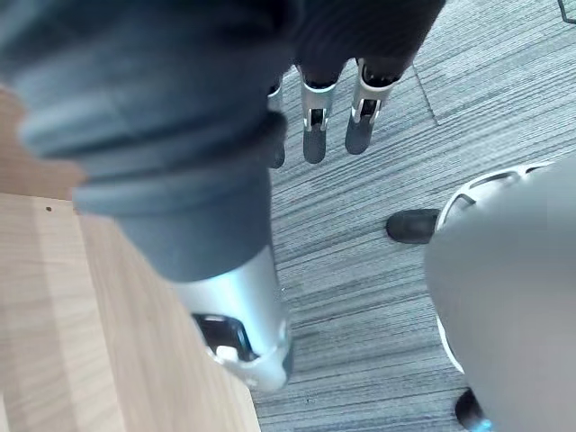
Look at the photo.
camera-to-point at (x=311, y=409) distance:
61.5 cm.
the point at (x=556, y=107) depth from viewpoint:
47.0 cm.
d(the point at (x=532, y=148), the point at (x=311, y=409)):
68.6 cm.
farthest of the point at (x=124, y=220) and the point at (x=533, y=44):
The point at (x=533, y=44).
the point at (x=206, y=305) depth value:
5.5 cm.
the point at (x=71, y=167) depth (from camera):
61.9 cm.
